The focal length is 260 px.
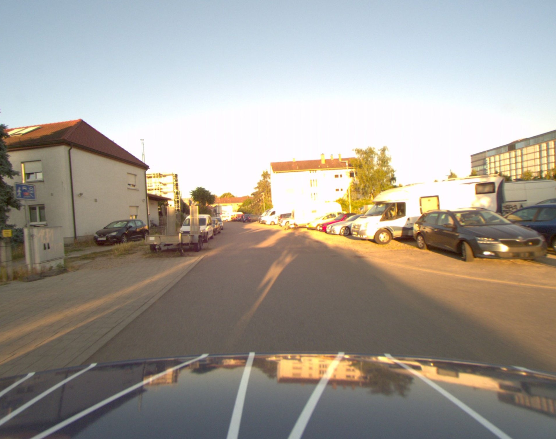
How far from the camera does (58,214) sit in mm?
13991

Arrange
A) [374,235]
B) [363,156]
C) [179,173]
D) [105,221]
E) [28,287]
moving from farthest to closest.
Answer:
[179,173] > [363,156] > [105,221] > [374,235] > [28,287]

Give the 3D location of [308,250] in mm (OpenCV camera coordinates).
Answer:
(1321, 1415, 12227)

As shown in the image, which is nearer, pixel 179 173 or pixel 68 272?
pixel 68 272

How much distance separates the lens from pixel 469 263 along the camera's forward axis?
7.80m

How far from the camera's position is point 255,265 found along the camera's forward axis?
869 centimetres

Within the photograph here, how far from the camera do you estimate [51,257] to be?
769 centimetres

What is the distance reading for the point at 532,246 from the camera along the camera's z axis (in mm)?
7219

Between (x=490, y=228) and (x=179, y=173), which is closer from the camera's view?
(x=490, y=228)

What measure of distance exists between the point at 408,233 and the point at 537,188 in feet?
30.8

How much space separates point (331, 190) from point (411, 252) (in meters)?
45.3

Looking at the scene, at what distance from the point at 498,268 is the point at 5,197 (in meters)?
18.5

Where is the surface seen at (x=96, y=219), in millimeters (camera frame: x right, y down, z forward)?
(-11901, -17, 16094)

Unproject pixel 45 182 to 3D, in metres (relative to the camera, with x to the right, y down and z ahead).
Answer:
(-13.42, -2.12, 13.97)

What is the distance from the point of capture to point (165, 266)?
896 centimetres

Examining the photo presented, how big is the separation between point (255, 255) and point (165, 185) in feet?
185

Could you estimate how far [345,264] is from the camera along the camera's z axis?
8.63 m

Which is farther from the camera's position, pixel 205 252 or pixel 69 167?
pixel 69 167

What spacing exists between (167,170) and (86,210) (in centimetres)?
4804

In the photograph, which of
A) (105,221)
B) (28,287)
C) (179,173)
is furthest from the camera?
(179,173)

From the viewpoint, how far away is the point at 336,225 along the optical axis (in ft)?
57.9

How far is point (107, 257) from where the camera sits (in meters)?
11.1

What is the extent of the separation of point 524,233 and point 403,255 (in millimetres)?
3072
